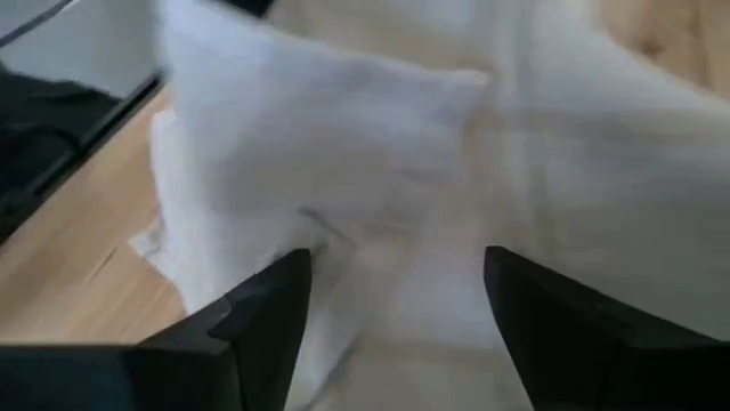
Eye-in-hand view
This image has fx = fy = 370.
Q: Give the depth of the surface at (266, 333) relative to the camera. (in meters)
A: 0.069
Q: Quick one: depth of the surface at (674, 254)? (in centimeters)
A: 13.6
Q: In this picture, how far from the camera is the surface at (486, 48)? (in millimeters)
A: 186
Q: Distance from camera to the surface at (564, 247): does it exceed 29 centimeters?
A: nope
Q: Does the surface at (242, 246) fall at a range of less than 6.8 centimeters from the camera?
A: nope
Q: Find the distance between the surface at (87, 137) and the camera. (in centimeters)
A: 21.4
